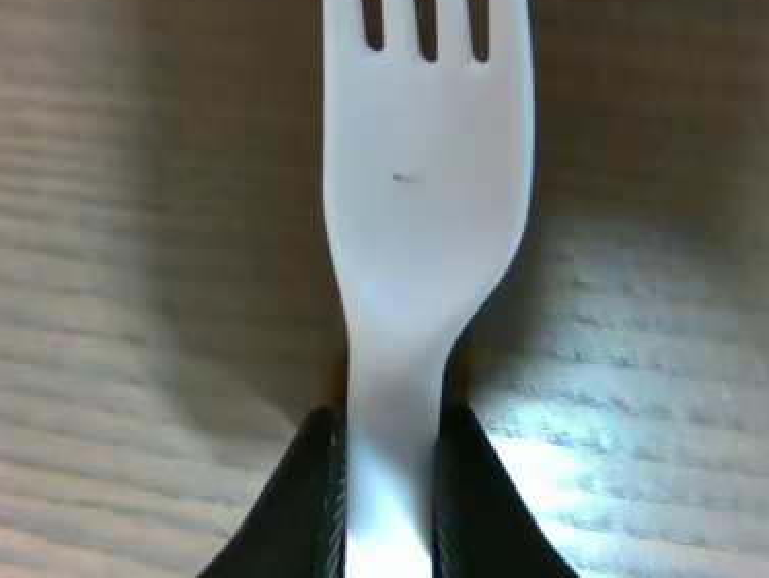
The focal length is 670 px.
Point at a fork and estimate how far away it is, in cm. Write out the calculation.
Location: (428, 118)
Edges: (325, 208), (527, 205)
Apparent size = sqrt((527 - 325)**2 + (208 - 205)**2) = 202 px
Actual size ~ 2.5 cm
Depth = focal length * actual size / apparent size = 670 * 2.5 / 202 = 8.3 cm
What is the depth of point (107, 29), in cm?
8.2
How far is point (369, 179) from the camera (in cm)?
8.2
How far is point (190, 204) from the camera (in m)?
0.09
